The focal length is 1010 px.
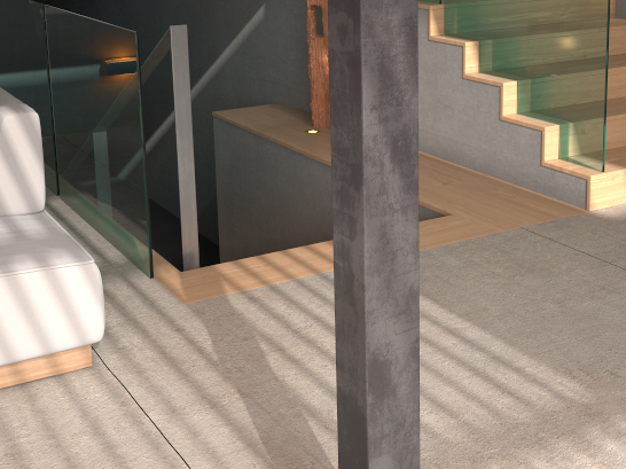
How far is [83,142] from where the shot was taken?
15.2 feet

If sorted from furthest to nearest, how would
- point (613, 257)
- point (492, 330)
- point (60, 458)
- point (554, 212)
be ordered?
1. point (554, 212)
2. point (613, 257)
3. point (492, 330)
4. point (60, 458)

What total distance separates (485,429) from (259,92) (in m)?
5.15

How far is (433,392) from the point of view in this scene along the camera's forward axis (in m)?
3.10

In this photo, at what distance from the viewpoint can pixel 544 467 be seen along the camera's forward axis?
270 cm

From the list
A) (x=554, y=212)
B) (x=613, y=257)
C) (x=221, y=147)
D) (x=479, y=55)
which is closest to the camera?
(x=613, y=257)

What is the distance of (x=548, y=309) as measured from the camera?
366cm

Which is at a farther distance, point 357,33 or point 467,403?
point 467,403

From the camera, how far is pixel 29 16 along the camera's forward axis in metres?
5.18

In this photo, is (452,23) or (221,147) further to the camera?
(221,147)

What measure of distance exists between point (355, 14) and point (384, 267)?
486 mm

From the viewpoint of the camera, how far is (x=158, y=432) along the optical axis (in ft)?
9.64

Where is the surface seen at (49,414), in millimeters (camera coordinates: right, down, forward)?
(-763, 516, 3061)

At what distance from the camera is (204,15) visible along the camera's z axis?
27.5ft

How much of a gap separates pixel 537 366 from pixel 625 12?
3609mm

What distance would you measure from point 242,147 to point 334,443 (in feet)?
13.6

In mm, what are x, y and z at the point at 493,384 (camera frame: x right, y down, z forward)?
(550, 452, 3133)

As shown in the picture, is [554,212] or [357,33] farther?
[554,212]

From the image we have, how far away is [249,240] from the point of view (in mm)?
6952

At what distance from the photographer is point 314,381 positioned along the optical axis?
3198 mm

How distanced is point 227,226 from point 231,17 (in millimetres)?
1782

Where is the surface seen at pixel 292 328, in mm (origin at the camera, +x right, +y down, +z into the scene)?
(-68, 321, 3577)

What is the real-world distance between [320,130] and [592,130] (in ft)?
7.19
